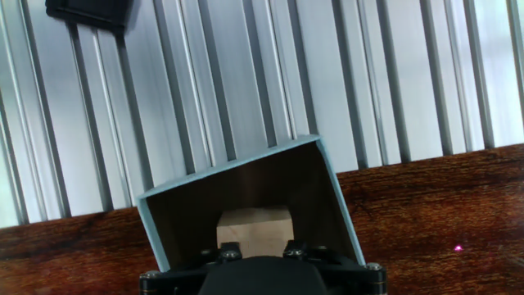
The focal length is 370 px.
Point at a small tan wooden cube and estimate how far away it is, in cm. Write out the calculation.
Pixel: (255, 226)
Opposite edges: (217, 234), (293, 230)
Apparent span = √((293 − 217)² + (234 − 230)²) = 76 px
Actual span ≈ 5.9 cm
Depth = focal length × actual span ÷ apparent span = 370 × 5.9 ÷ 76 = 28.7 cm
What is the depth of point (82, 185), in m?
0.346
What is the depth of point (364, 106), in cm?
34.5
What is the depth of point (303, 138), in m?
0.310
